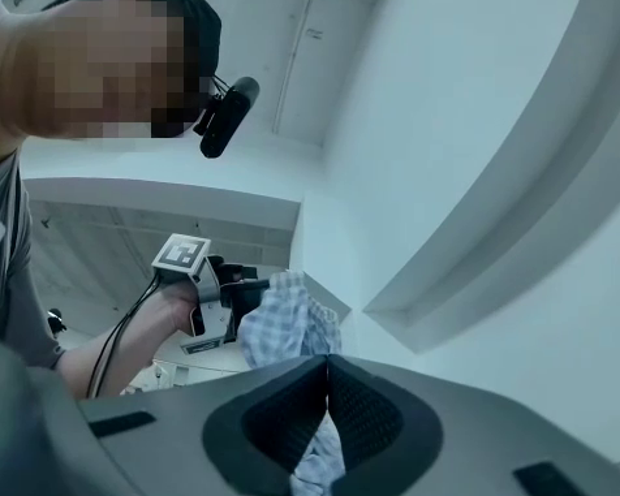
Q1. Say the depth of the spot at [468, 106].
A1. The distance between the lens and the spot at [468, 106] is 22.0 cm.

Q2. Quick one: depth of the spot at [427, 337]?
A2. The spot at [427, 337] has a depth from the camera of 42.6 cm.

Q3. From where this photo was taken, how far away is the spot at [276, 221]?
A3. In this image, the depth of the spot at [276, 221] is roughly 109.7 cm.

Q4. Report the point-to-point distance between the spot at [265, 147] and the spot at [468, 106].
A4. From the spot at [265, 147] to the spot at [468, 106] it is 133.6 cm.

